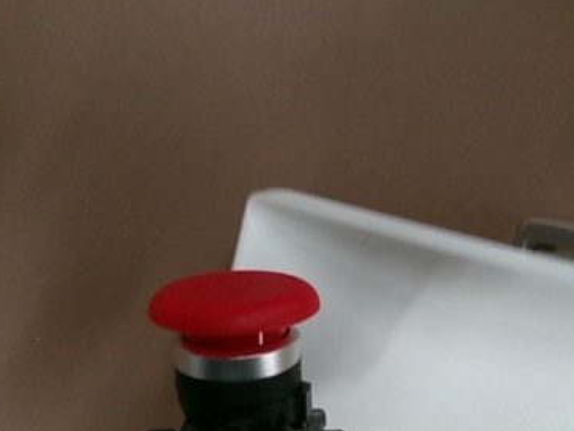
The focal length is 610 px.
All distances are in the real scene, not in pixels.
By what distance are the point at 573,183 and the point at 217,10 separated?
236 mm

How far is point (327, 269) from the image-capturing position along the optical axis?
208mm

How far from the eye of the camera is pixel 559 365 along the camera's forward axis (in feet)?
0.735

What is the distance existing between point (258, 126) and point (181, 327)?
9.03 inches

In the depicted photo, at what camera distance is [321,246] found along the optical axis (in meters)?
0.206

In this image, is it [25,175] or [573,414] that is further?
[25,175]

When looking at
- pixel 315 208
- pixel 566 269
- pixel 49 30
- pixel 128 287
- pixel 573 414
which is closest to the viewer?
pixel 566 269

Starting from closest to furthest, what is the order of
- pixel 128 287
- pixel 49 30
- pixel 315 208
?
1. pixel 315 208
2. pixel 49 30
3. pixel 128 287

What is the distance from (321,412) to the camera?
0.151 m

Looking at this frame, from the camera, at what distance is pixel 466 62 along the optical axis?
1.168 ft

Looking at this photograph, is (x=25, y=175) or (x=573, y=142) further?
(x=573, y=142)

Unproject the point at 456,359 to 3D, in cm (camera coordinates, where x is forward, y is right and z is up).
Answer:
(21.9, 6.2, -5.2)

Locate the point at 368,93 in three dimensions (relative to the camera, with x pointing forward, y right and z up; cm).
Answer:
(35.2, 4.7, 7.0)

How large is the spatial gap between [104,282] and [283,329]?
0.788 feet

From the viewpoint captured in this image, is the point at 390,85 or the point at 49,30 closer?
the point at 49,30

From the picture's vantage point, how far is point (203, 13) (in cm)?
33.5

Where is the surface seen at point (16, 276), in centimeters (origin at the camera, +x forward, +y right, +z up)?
(34.2, -15.3, -3.4)

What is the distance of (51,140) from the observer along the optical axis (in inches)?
13.16

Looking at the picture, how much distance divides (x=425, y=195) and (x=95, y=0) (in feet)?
0.704

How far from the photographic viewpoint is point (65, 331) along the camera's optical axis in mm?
350

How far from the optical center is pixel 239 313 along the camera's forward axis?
0.127 metres

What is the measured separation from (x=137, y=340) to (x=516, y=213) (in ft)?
0.792

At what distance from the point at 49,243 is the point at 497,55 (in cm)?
27.9
